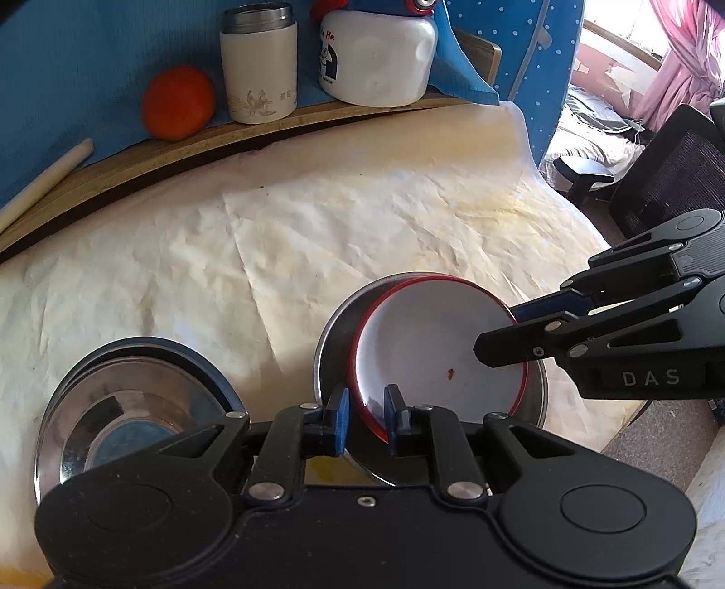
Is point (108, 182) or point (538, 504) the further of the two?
point (108, 182)

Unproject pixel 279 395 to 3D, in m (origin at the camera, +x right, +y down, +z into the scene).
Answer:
(-0.053, 0.051, 0.199)

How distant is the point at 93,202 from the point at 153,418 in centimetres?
23.1

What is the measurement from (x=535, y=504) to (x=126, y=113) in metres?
0.387

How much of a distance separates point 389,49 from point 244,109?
135 millimetres

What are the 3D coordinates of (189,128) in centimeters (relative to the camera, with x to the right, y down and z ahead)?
(-15.2, -15.8, 23.1)

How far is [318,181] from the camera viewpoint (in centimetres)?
31.2

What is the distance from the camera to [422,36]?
8.58 inches

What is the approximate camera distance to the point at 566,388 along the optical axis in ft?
0.651

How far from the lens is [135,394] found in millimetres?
171

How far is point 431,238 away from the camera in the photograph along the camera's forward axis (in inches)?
10.94

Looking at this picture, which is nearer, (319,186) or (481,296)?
(481,296)

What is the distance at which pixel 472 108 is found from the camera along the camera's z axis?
0.319 meters

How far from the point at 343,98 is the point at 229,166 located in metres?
0.131

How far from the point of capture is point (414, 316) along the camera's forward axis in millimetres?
171

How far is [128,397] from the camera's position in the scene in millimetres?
170

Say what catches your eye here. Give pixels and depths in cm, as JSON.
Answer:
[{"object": "shiny stainless-steel bowl", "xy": [132, 408], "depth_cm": 17.0}, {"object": "crumpled cream paper covering", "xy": [363, 217], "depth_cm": 28.8}]

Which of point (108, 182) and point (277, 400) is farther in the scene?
point (108, 182)
